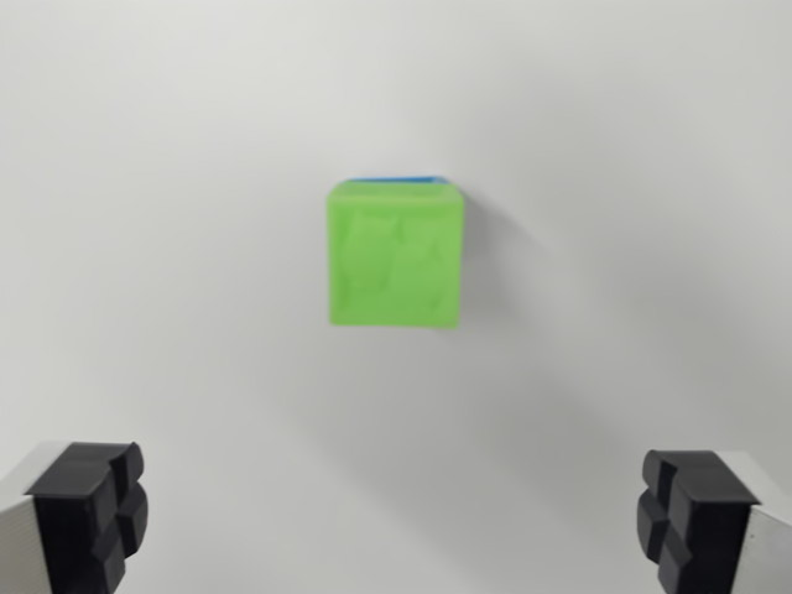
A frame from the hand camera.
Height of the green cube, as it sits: 104 millimeters
